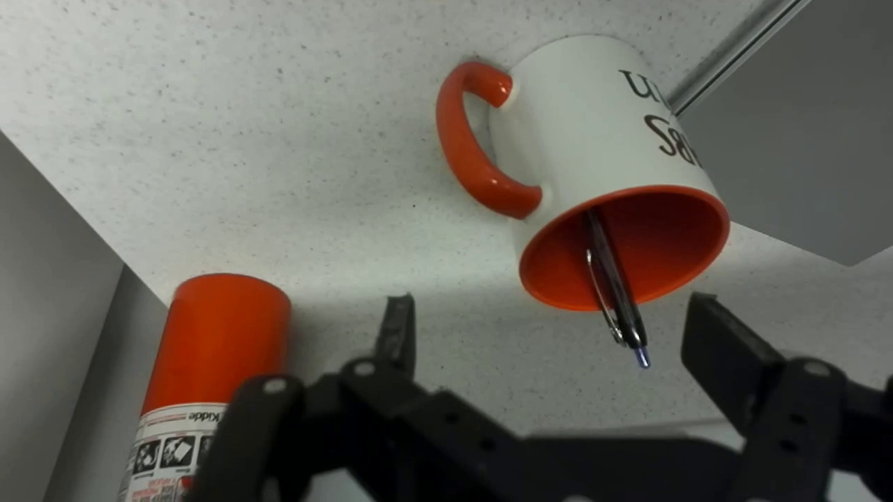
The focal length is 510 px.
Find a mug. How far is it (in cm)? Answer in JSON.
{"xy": [593, 118], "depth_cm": 19.6}
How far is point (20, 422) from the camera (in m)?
0.328
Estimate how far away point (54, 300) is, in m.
0.368
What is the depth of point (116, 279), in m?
0.442
